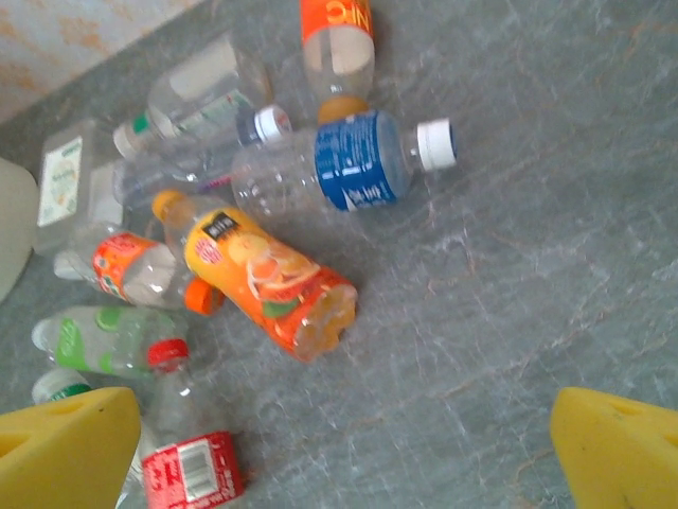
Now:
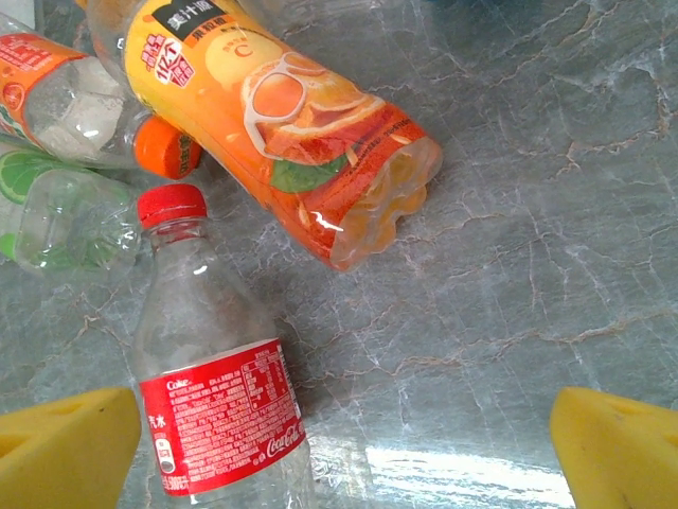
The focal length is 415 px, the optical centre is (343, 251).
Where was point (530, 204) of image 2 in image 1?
[412, 316]
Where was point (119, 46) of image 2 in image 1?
[181, 242]
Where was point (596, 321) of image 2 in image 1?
[455, 383]
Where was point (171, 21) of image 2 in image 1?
[211, 231]
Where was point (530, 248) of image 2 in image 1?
[415, 342]
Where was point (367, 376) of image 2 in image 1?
[328, 436]
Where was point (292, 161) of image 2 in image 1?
[272, 302]
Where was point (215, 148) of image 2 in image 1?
[232, 296]
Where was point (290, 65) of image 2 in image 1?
[271, 251]
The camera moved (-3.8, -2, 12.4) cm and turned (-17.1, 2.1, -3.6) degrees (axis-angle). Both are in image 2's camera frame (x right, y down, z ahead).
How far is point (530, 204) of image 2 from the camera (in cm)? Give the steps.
Same point in image 1: (412, 316)
Lens distortion: small
With the camera's turn undone = (412, 316) rotated by (17.1, -2.1, 3.6) degrees = (396, 195)
Disparity in x = 396 - 530 = -134 px
Pixels from centre = 396 - 343 = 53 px
Depth = (focal length * move right - pixels from centre * move ahead) / disparity = (415 * (-3.8) - 53 * 12.4) / (-134) = (-1577 - 657.2) / (-134) = -2234.2 / (-134) = 16.7 cm
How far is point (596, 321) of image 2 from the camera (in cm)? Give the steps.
Same point in image 1: (455, 383)
Lens distortion: small
With the camera's turn undone = (455, 383) rotated by (17.1, -2.1, 3.6) degrees = (429, 260)
Disparity in x = 429 - 596 = -167 px
Pixels from centre = 429 - 343 = 86 px
Depth = (focal length * move right - pixels from centre * move ahead) / disparity = (415 * (-3.8) - 86 * 12.4) / (-167) = (-1577 - 1066.4) / (-167) = -2643.4 / (-167) = 15.8 cm
